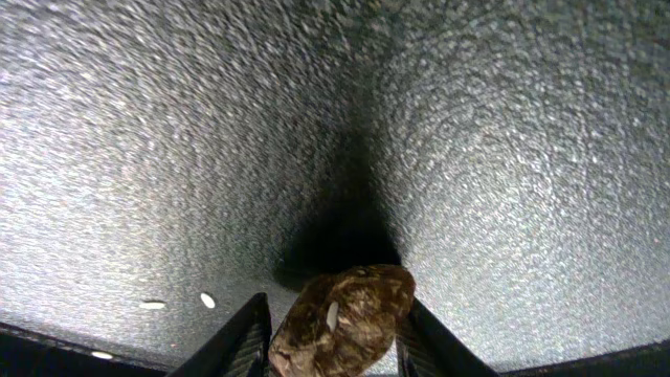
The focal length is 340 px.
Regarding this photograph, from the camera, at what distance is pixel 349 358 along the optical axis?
7.7 centimetres

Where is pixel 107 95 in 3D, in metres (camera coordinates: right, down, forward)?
(-0.041, -0.017, 0.061)

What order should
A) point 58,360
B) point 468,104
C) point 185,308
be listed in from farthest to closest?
1. point 58,360
2. point 185,308
3. point 468,104

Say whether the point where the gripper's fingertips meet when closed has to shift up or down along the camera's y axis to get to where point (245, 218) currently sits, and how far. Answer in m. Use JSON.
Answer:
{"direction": "up", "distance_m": 0.027}

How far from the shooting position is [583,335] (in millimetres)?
116

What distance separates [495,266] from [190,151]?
0.082 meters

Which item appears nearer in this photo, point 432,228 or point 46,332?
point 432,228

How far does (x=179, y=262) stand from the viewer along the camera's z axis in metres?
0.094

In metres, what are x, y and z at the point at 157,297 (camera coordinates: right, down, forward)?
(-0.057, 0.034, 0.107)

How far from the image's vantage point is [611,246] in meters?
0.085

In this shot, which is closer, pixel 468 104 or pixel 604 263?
pixel 468 104

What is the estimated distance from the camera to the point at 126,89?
60 millimetres

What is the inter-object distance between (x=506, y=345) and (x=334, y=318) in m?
0.082

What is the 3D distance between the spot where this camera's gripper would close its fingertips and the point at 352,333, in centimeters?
2.0

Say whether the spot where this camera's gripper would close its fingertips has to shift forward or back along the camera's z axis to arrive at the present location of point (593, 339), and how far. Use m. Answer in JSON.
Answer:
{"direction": "forward", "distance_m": 0.023}

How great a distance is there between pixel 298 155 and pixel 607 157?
0.062 metres

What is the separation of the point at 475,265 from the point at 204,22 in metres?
0.084

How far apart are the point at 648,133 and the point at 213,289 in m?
0.111

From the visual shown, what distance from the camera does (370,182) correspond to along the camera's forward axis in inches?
2.88

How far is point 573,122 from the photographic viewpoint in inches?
2.44

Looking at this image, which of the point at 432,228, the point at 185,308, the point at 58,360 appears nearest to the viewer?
the point at 432,228

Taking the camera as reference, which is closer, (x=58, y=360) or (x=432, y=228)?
(x=432, y=228)

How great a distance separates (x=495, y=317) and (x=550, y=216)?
0.156 ft

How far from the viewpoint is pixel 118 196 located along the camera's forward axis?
0.078 meters

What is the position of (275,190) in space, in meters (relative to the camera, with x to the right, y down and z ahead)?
(-0.013, 0.000, 0.075)

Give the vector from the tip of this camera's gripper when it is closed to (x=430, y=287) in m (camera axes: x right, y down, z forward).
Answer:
(0.029, -0.005, 0.004)

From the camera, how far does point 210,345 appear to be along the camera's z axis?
0.213ft
